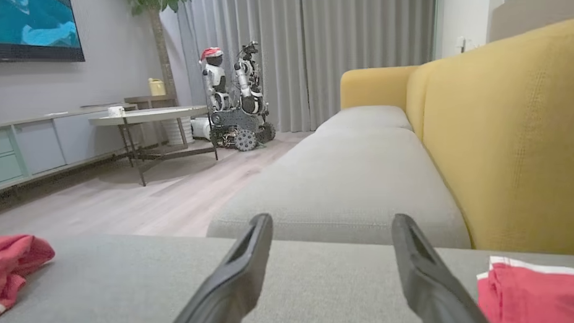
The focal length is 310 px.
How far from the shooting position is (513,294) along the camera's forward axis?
8.57 inches

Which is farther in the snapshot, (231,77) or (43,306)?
(231,77)

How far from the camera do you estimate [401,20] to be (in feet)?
10.817

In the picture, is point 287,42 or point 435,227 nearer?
point 435,227

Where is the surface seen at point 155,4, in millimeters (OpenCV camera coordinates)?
(-1280, -1536, 3368)

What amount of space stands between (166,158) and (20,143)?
2.820ft

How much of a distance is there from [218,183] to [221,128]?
1303 millimetres

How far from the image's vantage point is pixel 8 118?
2.290m

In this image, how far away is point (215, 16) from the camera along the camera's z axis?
154.50 inches

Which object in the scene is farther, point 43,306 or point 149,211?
point 149,211

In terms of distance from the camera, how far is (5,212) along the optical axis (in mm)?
1937

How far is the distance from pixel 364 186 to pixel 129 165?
8.705 feet

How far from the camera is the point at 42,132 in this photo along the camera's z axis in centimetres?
216.7

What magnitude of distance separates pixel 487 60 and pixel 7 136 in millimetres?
2470

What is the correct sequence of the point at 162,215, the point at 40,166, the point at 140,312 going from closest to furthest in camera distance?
1. the point at 140,312
2. the point at 162,215
3. the point at 40,166

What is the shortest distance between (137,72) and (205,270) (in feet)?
11.357

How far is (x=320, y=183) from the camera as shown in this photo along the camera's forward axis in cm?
73.0

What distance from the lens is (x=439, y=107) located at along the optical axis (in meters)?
1.048

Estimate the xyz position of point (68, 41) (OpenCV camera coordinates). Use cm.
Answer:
(-167.2, -91.4, 265.7)

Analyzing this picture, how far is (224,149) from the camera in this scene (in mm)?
3186

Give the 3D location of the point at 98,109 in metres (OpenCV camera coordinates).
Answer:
(-1.461, -0.391, 2.627)

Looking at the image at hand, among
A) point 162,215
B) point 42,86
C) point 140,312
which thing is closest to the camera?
point 140,312

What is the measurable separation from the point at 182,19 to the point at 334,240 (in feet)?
13.554
